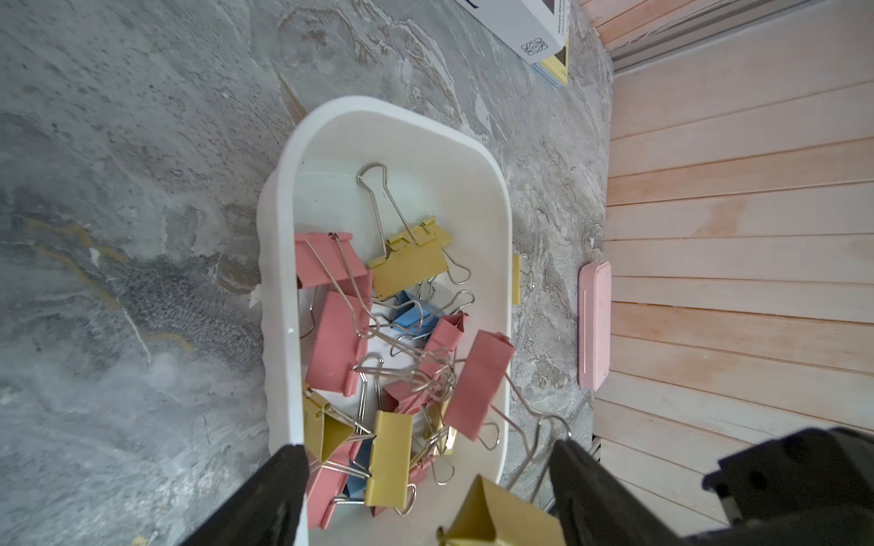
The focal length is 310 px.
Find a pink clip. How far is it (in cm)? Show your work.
Location: (490, 357)
Endpoints: (459, 375), (496, 391)
Apparent size = sqrt((496 - 459)**2 + (391 - 375)**2) = 40 px
Physical size ~ 2.1 cm
Distance = focal length * physical size / apparent size = 310 * 2.1 / 40 = 16.3 cm
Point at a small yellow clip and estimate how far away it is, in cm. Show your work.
Location: (393, 442)
Endpoints: (370, 458), (409, 462)
Apparent size = sqrt((409 - 370)**2 + (462 - 458)**2) = 39 px
Physical size ~ 2.5 cm
Distance = focal length * physical size / apparent size = 310 * 2.5 / 39 = 19.9 cm
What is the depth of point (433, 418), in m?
0.248
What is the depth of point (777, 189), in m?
0.470
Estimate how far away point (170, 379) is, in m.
0.140
